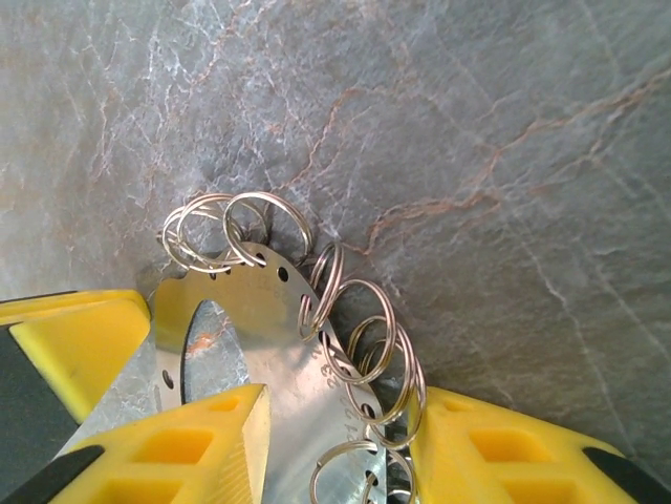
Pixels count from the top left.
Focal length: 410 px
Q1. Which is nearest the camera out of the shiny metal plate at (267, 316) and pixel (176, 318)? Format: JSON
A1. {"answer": "shiny metal plate at (267, 316)"}

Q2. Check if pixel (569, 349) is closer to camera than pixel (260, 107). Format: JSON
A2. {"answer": true}

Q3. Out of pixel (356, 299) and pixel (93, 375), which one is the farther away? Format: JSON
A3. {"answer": "pixel (93, 375)"}

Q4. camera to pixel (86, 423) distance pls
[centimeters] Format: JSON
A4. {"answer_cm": 30.0}

